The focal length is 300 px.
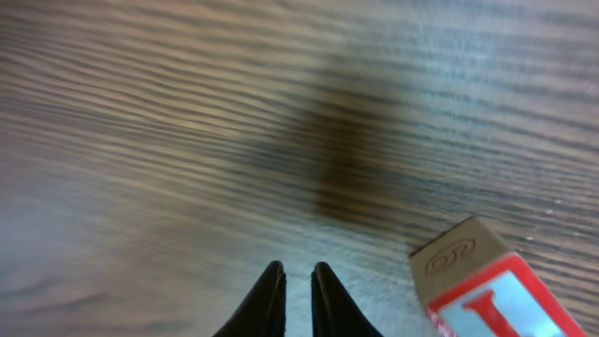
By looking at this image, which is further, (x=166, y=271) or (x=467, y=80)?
(x=166, y=271)

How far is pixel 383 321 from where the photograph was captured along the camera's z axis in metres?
0.121

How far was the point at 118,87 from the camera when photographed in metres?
0.133

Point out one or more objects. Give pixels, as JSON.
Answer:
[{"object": "red-bordered block", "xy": [492, 295]}]

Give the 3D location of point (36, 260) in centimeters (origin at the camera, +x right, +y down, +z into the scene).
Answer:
(-13.8, 5.0, 16.0)

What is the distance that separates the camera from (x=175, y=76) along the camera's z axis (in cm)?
12.6

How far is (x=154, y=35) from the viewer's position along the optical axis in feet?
0.410

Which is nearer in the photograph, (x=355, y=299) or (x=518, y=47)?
(x=518, y=47)

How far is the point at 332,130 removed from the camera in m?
0.114

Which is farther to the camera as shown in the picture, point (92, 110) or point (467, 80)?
point (92, 110)

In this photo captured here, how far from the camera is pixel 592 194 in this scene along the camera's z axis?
0.320 feet

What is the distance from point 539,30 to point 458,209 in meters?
0.062

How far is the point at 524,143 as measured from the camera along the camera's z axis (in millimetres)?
100

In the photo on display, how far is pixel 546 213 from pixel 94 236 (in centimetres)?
19.1

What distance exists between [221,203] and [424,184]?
81mm

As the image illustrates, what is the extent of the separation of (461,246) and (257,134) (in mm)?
84

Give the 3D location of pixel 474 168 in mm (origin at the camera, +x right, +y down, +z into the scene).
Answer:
(62, 1, 105)

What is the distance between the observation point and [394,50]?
105 millimetres
